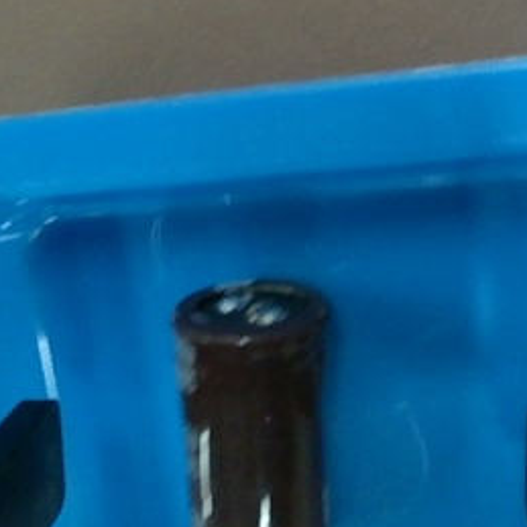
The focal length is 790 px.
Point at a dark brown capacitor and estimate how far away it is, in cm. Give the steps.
Pixel: (259, 446)
Edges: (190, 456), (325, 453)
Span in pixels = sqrt((325 - 190)^2 + (456 - 453)^2) = 135 px
Actual span ≈ 2.5 cm
Distance from the camera = focal length * actual span / span in pixels = 790 * 2.5 / 135 = 14.6 cm
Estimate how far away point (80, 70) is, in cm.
16.4
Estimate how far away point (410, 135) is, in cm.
12.2
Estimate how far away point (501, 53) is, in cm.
14.8
